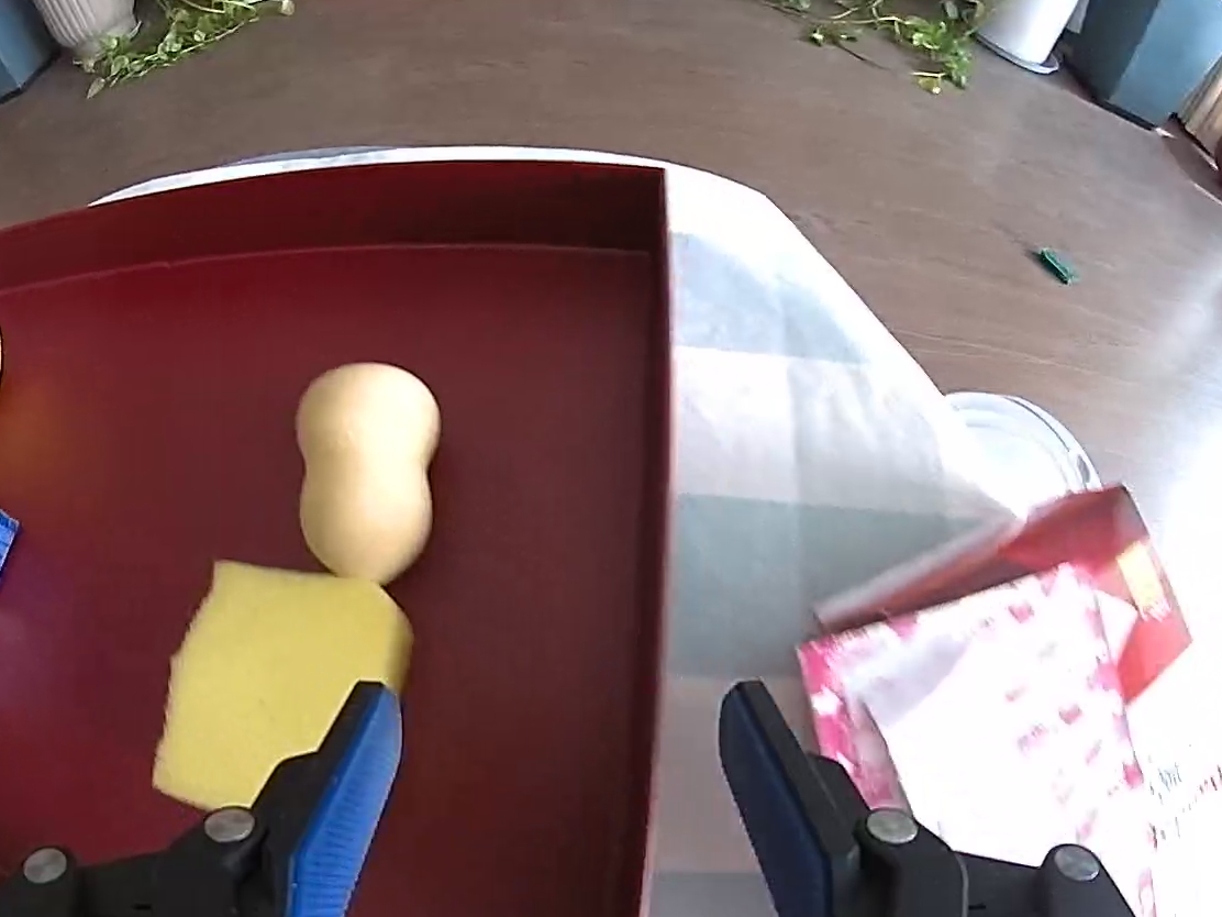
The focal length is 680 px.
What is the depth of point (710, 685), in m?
0.175
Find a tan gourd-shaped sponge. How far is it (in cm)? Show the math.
Location: (368, 419)
Edge pixels: (354, 576), (373, 363)
Size in pixels = √((373 - 354)² + (576 - 363)²) = 214 px
Actual size ≈ 5.5 cm
Distance from the camera = focal length × actual size / size in pixels = 680 × 5.5 / 214 = 17.5 cm
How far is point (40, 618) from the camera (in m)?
0.182
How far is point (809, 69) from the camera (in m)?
1.017
